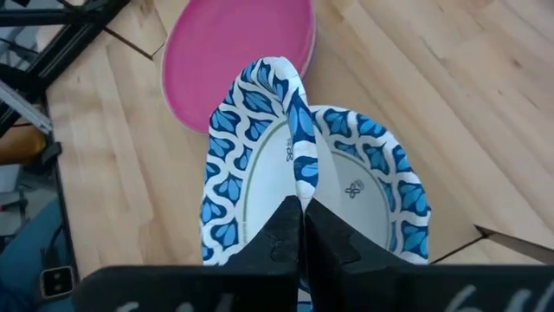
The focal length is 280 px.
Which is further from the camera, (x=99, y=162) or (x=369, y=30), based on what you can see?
(x=99, y=162)

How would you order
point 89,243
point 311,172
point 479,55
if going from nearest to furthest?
1. point 311,172
2. point 479,55
3. point 89,243

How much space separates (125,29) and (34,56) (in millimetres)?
275

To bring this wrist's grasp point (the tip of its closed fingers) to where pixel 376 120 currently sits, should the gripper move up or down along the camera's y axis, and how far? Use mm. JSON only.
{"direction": "up", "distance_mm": 60}

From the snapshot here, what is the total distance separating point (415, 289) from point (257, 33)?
315 mm

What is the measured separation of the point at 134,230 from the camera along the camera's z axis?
0.431 meters

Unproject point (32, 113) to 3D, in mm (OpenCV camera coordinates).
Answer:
(-495, -91, 567)

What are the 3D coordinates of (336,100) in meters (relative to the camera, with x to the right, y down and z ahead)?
(0.072, -0.068, 0.327)

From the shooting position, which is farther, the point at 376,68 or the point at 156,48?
the point at 156,48

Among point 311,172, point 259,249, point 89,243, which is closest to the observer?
point 259,249

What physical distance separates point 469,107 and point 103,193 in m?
0.536

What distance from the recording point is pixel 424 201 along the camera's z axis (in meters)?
0.185

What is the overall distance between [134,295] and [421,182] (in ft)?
0.954

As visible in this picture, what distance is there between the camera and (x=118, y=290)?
0.035 m

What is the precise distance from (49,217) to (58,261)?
11.80 inches

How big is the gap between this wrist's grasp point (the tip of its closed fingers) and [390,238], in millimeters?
124

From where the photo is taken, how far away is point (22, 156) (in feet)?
3.310

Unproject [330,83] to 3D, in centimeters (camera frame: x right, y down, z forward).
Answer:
(6.7, -8.9, 33.3)

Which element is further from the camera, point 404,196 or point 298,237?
point 404,196

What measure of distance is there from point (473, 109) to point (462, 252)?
13.5 cm

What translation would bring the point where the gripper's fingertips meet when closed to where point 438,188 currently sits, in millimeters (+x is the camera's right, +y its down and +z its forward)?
(148, 11, 159)

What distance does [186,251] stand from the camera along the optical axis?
38.1 cm

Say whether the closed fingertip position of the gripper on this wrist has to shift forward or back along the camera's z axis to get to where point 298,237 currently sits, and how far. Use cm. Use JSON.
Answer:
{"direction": "back", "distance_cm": 3.8}

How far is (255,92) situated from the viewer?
0.559 feet

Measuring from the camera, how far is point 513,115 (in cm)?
25.3

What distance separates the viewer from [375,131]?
0.676 feet

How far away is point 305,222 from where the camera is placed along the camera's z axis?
8.7 cm
